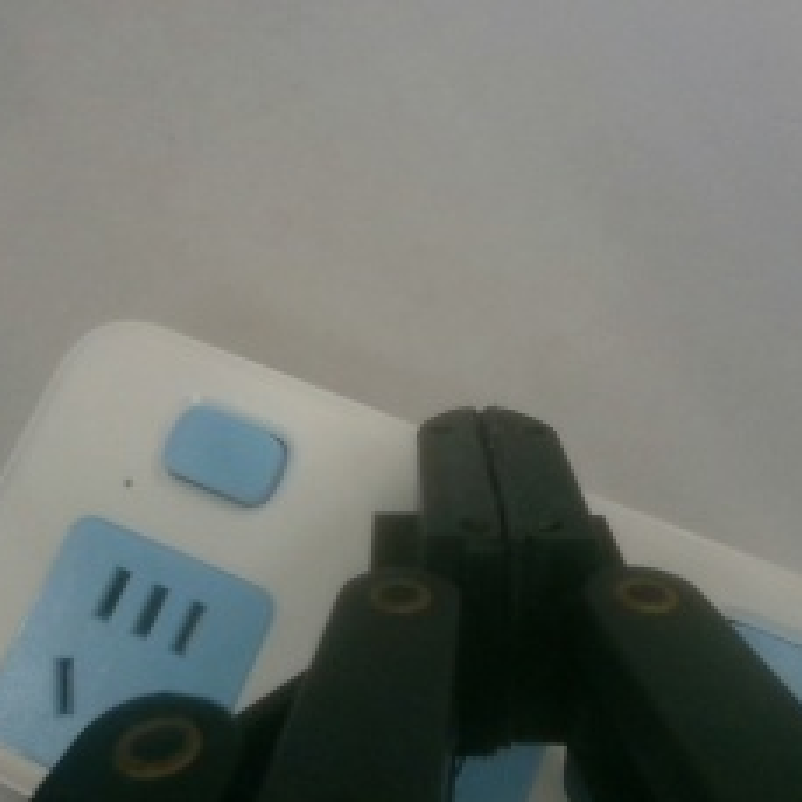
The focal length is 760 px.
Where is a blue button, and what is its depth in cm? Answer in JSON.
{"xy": [222, 453], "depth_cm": 11.6}
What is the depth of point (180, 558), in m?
0.113
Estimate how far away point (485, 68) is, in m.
0.165
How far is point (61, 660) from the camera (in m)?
0.110
